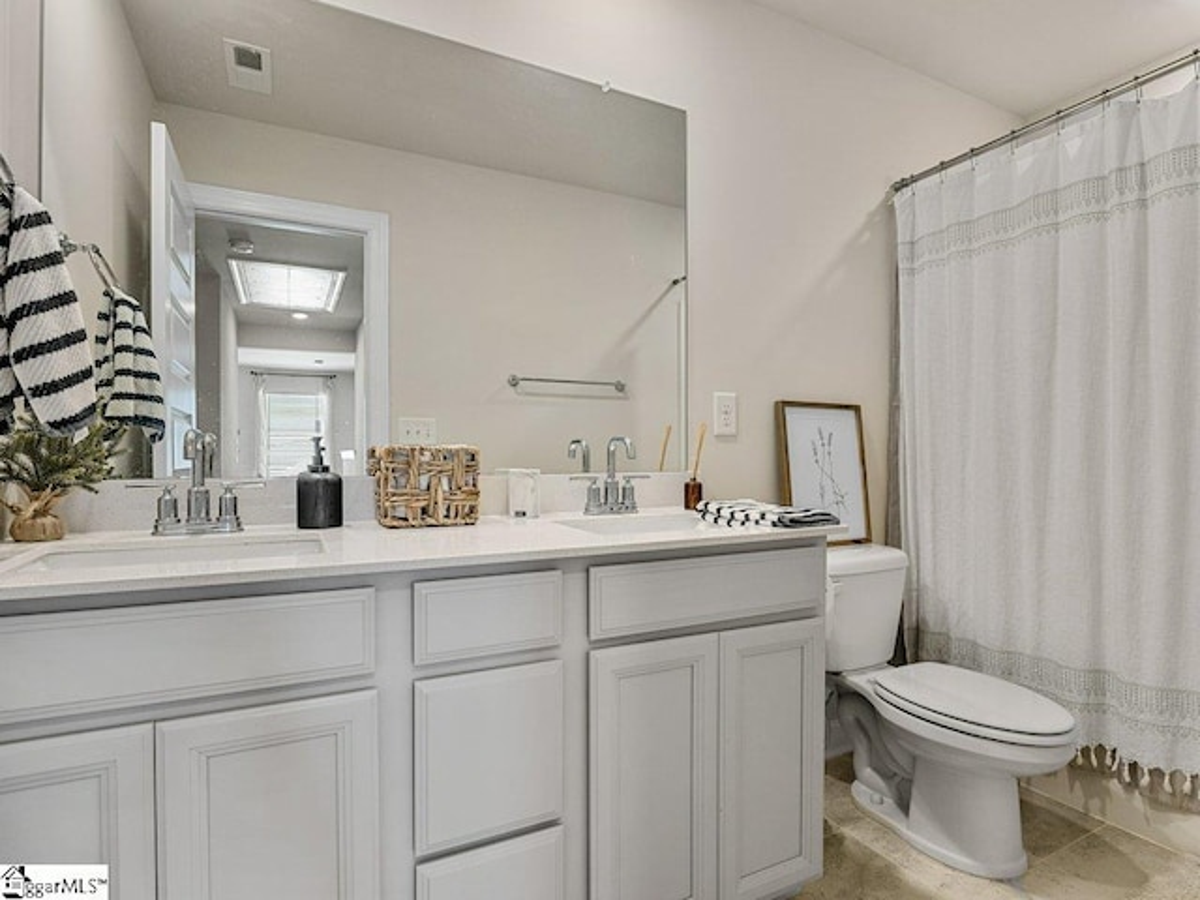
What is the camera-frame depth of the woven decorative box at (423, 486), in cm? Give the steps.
Edges: (368, 472), (480, 472)
Real size across the view ≈ 25.1 cm
Size in pixels = 480 - 368 = 112 px
Focal length ≈ 650 px
Depth = focal length * real size / size in pixels = 650 * 25.1 / 112 = 145.7 cm
